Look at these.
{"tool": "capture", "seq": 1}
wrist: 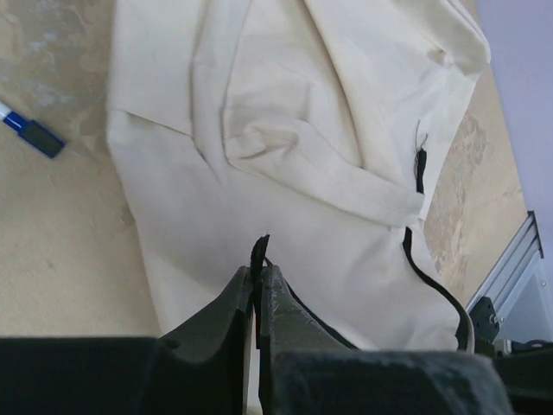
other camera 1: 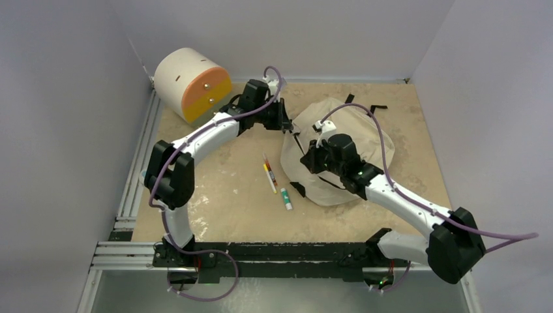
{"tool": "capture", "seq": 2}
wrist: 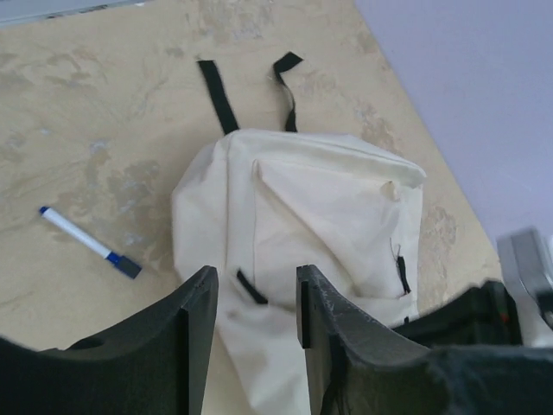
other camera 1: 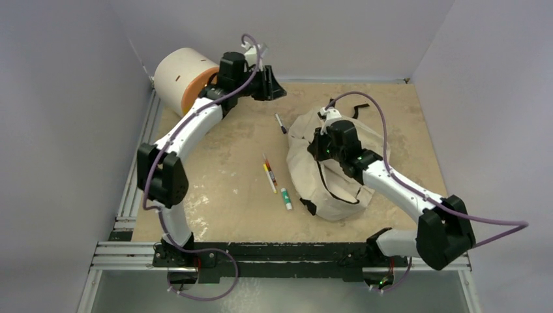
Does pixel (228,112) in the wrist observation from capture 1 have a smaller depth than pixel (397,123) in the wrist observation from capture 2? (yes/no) Yes.
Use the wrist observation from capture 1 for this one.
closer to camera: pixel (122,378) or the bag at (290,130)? Pixel (122,378).
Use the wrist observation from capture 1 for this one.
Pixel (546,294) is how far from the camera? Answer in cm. About 69cm.
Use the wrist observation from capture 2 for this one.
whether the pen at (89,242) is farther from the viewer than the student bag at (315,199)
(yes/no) No.
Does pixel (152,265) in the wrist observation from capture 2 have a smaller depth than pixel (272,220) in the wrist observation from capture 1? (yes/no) No.
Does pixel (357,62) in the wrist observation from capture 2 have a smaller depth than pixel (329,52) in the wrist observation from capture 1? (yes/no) No.
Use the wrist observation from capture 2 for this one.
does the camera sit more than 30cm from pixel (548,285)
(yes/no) No.
